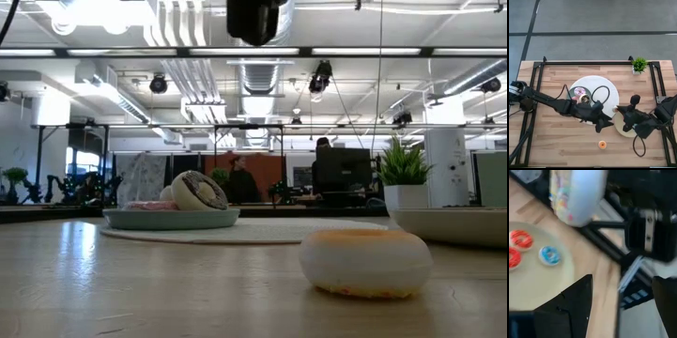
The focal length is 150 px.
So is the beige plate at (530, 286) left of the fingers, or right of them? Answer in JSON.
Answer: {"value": "left"}
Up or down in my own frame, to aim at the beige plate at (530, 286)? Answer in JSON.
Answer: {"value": "down"}
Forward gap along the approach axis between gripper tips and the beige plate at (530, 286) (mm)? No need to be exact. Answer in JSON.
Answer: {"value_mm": 162}
